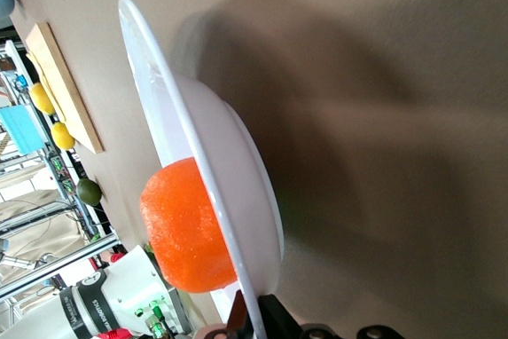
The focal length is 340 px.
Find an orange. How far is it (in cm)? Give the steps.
Pixel: (178, 216)
Edge pixels: (161, 169), (204, 291)
Size in the image = √((204 − 161)² + (291 − 169)²) = 129 px
Real size ≈ 6.8 cm
Depth = focal length × real size / size in the image = 340 × 6.8 / 129 = 17.9 cm
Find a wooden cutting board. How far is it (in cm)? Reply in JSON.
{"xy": [72, 112], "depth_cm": 69.2}
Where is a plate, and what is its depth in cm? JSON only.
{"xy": [191, 122], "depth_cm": 11.4}
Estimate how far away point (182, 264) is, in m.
0.17
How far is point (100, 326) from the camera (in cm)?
64.1
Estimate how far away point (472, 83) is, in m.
0.10
